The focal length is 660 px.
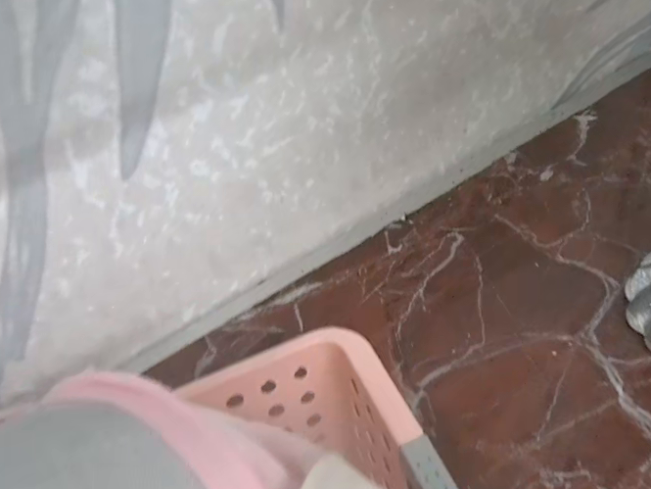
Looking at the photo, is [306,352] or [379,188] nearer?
[306,352]

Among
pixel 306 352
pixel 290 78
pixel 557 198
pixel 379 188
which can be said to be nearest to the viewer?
pixel 306 352

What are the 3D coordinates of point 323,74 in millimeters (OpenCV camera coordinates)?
(1, -93, 423)

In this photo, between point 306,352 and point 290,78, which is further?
point 290,78

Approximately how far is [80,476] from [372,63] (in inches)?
12.71

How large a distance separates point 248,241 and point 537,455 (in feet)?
0.742

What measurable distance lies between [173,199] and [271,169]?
6.5 centimetres

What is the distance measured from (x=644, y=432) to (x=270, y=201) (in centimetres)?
25.9

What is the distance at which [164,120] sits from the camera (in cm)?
38.0

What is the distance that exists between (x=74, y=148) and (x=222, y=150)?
3.22 inches

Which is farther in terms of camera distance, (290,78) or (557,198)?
(557,198)

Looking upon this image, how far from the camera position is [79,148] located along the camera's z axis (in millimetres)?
361

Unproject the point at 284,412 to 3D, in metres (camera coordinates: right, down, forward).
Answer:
(-0.018, 0.071, 0.291)

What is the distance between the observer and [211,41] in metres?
0.378

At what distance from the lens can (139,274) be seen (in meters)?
0.408

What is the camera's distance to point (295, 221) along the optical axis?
45.5 centimetres

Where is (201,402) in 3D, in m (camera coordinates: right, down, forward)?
(-0.051, 0.062, 0.271)

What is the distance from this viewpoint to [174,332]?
1.428 ft

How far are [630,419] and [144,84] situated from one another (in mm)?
297

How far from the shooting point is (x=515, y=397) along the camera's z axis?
13.23 inches

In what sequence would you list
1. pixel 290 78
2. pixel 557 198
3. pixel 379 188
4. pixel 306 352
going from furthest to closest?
pixel 379 188, pixel 557 198, pixel 290 78, pixel 306 352

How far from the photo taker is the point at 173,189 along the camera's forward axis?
0.398 meters

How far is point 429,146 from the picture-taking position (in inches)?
19.10
